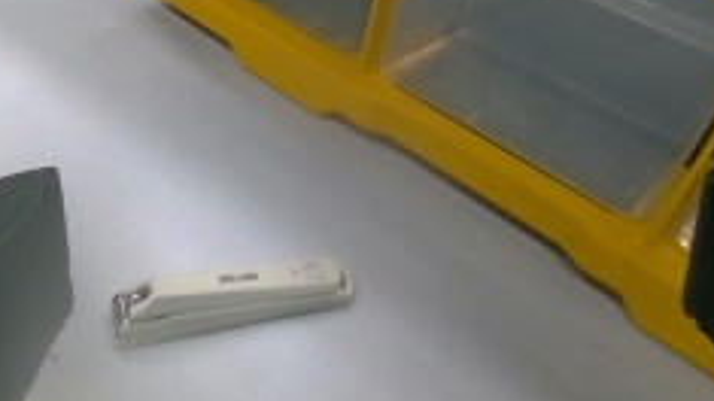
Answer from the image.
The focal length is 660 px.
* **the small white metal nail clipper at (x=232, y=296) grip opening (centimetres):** 1.7
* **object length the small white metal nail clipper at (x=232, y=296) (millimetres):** 69
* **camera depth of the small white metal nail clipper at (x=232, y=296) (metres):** 0.184
